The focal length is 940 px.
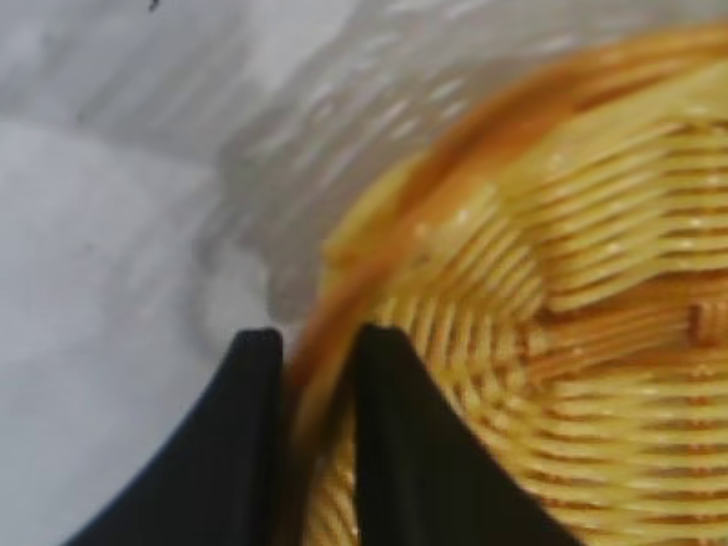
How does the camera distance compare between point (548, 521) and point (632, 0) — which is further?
point (632, 0)

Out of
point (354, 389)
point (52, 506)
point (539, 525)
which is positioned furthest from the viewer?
point (52, 506)

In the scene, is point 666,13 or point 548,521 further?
point 666,13

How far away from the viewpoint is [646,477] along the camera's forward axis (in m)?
0.15

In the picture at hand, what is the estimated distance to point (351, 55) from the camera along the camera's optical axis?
0.414 feet

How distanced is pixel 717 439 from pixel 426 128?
0.212 feet

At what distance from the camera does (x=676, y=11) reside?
0.13 m

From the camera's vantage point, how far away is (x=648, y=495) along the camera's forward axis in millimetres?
150

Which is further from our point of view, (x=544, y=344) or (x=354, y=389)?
(x=544, y=344)

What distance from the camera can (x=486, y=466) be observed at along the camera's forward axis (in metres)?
0.09

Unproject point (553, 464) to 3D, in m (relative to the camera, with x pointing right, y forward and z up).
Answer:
(0.028, 0.145, -0.028)

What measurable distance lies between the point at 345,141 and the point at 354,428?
1.61 inches

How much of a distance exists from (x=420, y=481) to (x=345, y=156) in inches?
2.29

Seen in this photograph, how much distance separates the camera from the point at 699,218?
12.9cm

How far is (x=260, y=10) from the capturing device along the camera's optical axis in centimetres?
12.2

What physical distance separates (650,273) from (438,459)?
0.06 metres

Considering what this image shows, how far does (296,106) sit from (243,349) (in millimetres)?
36

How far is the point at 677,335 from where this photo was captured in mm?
139

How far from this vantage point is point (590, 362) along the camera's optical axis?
13.9 centimetres

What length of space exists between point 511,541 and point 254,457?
0.084 feet

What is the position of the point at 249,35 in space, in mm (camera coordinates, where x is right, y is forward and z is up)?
(-15, 123, 32)

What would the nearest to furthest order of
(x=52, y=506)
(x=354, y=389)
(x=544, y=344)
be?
(x=354, y=389)
(x=544, y=344)
(x=52, y=506)

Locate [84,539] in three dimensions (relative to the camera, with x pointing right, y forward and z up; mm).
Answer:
(-22, 76, -21)
